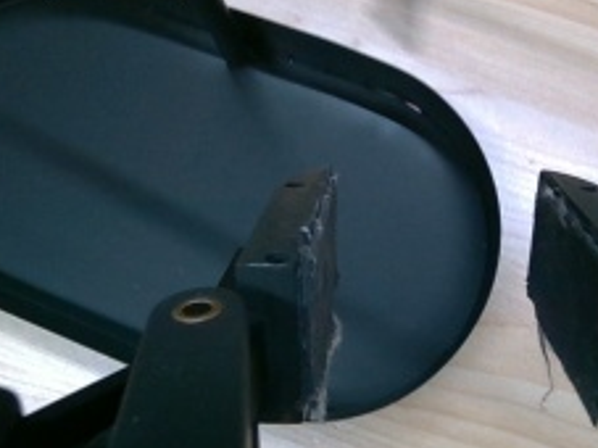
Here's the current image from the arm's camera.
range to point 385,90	266mm.
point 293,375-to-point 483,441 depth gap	152mm.
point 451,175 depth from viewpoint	256mm.
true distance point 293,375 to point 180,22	250mm.
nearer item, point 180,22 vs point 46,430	Point 46,430.
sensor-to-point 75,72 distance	297mm.
